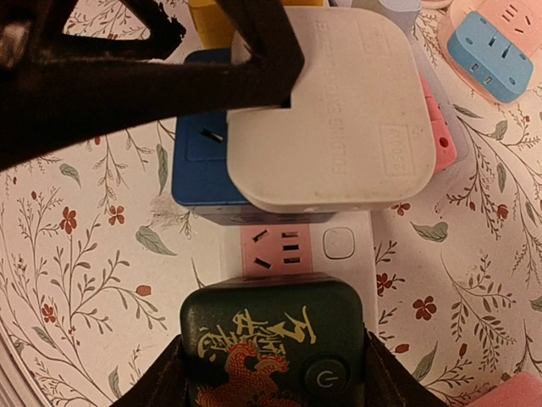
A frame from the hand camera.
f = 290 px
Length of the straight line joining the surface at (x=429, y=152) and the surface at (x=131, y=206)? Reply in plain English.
The 3D distance between the surface at (x=429, y=152) and the surface at (x=131, y=206) comes to 17.6 cm.

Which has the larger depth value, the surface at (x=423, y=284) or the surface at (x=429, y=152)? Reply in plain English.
Of the surface at (x=423, y=284) and the surface at (x=429, y=152), the one farther from the camera is the surface at (x=423, y=284).

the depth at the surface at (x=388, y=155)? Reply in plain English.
The surface at (x=388, y=155) sits 6.8 cm from the camera.

